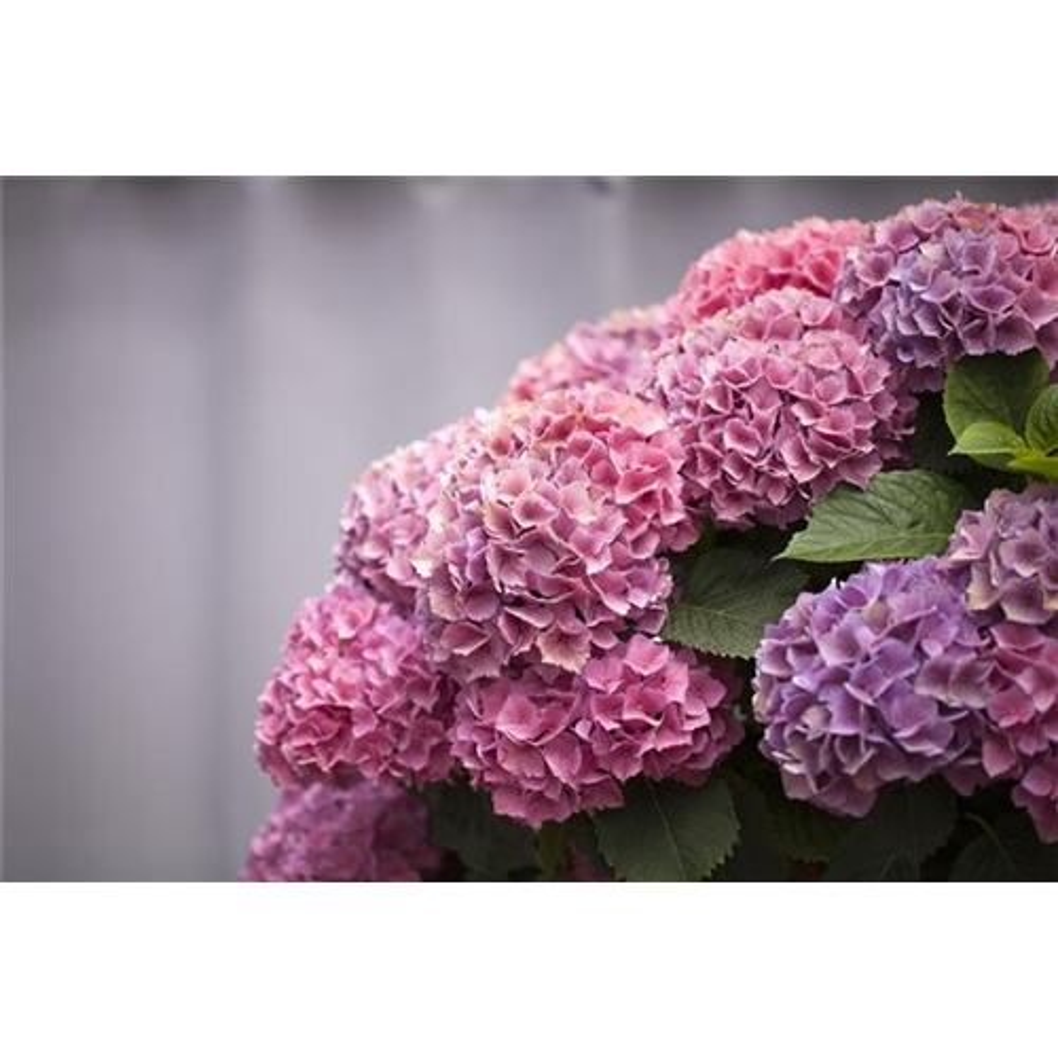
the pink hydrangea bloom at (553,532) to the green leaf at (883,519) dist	0.6 ft
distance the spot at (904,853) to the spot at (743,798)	0.4 ft
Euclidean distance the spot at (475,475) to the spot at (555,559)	0.3 ft
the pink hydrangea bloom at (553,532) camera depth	4.2 ft
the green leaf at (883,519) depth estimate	4.3 ft
